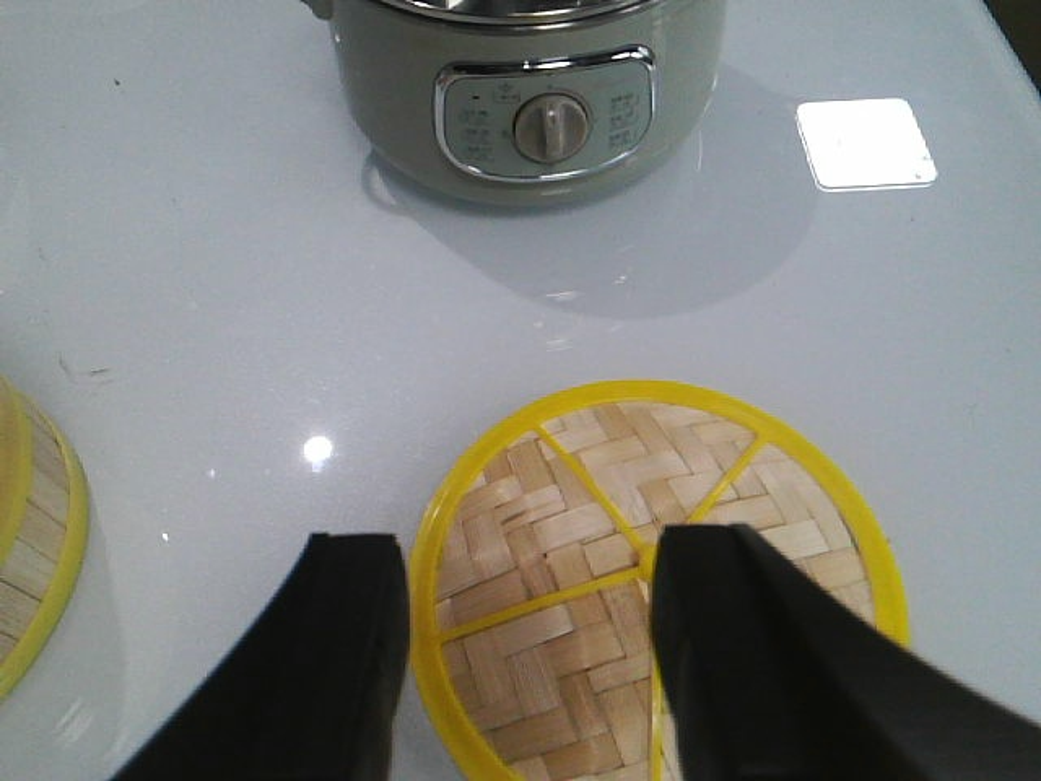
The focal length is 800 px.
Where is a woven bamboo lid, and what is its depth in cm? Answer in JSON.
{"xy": [532, 560], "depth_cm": 36.0}
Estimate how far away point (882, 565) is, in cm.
36.8
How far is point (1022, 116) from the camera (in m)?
0.553
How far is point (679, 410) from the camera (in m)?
0.414
